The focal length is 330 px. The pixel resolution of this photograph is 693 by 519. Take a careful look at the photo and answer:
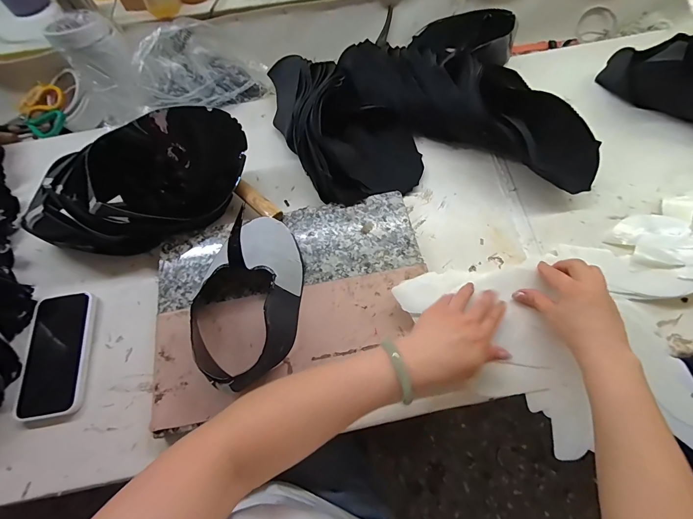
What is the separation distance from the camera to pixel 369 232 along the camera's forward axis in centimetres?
49.5

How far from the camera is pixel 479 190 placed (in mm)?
545

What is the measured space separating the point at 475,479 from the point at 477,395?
29.87 inches

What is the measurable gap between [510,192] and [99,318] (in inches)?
25.82

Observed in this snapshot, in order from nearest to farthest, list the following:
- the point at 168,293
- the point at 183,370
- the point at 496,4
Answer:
the point at 183,370 → the point at 168,293 → the point at 496,4

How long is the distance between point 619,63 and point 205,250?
78.1 centimetres

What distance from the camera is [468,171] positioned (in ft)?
1.846

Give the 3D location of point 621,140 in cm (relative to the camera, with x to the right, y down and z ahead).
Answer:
(47.8, -20.7, 57.5)

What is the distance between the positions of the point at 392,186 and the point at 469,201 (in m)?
0.127

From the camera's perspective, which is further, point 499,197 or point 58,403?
point 499,197

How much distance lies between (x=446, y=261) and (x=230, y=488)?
0.383m

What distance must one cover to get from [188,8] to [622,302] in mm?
899

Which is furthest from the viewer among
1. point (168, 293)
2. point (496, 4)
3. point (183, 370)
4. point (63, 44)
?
point (496, 4)

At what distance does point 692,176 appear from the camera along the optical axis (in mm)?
532

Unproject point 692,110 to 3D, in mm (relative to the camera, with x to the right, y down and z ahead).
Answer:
(591, -255, 565)

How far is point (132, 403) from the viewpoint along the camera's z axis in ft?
1.416

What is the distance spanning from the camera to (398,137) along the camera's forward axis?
1.923 feet

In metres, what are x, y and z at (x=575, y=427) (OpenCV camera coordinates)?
(0.268, 0.197, 0.387)

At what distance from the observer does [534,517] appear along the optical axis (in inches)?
36.77

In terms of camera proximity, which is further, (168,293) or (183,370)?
(168,293)

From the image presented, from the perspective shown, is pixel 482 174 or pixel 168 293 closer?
pixel 168 293

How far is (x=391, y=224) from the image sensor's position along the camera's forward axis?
500 mm

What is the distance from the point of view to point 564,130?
499mm
